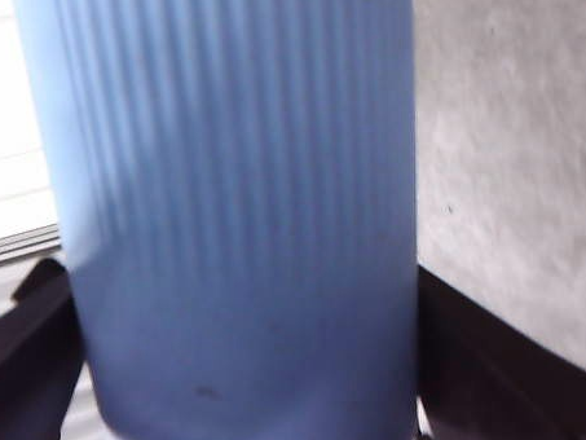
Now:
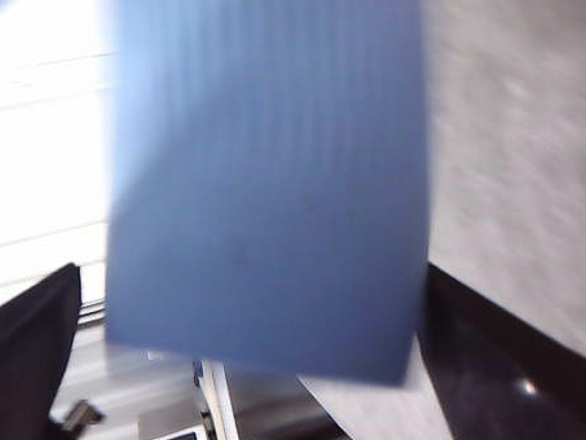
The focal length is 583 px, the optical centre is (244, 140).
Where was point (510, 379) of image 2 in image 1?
on the gripper
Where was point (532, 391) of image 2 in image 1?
on the gripper
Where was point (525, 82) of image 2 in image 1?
out of view
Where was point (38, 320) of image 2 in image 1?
on the gripper
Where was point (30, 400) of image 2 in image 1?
on the gripper
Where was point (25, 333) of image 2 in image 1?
on the gripper
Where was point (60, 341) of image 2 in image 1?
on the gripper
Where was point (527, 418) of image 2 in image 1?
on the gripper
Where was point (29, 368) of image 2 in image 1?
on the gripper
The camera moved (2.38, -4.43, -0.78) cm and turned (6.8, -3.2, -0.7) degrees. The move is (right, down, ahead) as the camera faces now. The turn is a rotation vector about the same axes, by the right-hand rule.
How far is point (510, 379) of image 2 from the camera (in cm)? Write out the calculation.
Match in image 1: it moves with the camera, so can't triangulate
Depth: about 8.6 cm
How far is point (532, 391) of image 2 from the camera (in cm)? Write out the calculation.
Match in image 1: it moves with the camera, so can't triangulate
Depth: about 8.0 cm
